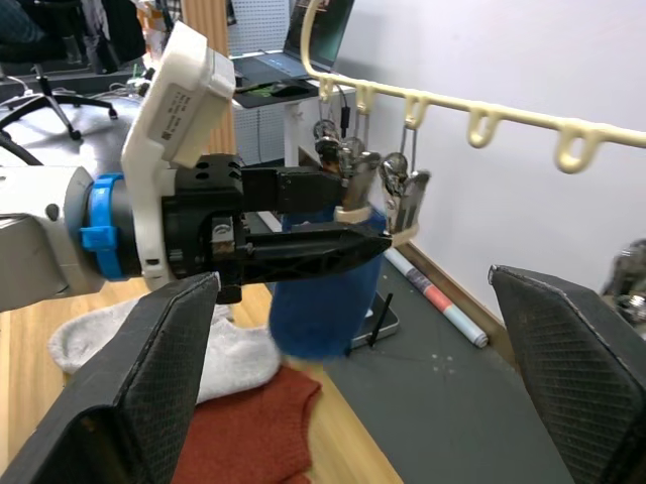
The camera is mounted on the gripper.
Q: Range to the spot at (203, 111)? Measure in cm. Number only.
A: 14.8
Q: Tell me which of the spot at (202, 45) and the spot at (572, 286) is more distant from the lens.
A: spot at (202, 45)
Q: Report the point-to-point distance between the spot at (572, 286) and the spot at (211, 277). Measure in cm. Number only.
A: 8.4
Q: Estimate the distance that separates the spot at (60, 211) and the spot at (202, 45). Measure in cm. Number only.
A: 9.0
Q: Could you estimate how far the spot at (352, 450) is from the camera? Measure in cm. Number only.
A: 29.9
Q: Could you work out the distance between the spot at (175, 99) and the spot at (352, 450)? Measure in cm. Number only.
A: 27.5
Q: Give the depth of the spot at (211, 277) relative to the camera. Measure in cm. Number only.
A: 10.3
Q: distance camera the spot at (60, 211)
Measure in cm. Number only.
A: 16.1
